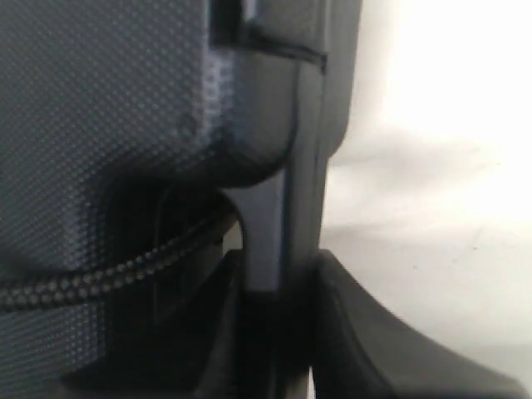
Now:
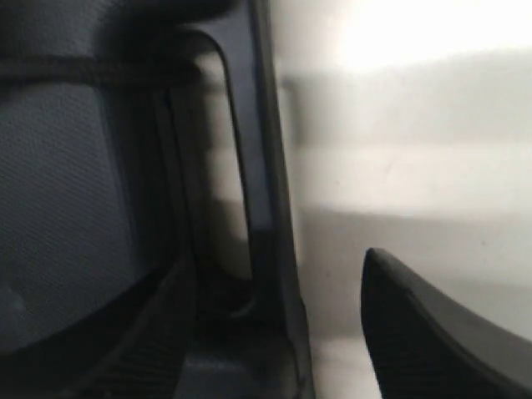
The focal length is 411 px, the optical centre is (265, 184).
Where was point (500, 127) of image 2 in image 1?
out of view
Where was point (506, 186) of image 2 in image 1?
out of view
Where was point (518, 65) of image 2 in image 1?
out of view
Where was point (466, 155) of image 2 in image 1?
out of view
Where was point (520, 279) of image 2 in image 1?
out of view
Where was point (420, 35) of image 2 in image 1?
[481, 95]
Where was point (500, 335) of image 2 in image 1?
on the gripper
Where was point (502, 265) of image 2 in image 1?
out of view
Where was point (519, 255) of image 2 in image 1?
out of view
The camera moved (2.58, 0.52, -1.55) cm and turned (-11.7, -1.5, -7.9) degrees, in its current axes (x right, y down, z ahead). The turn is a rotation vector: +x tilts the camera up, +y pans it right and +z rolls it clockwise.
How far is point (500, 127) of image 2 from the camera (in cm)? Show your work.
Same point in image 1: out of view, so can't triangulate
Depth by eye ~ 13.6 cm
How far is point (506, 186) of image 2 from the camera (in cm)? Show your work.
Same point in image 1: out of view, so can't triangulate
Depth by eye ~ 14.0 cm
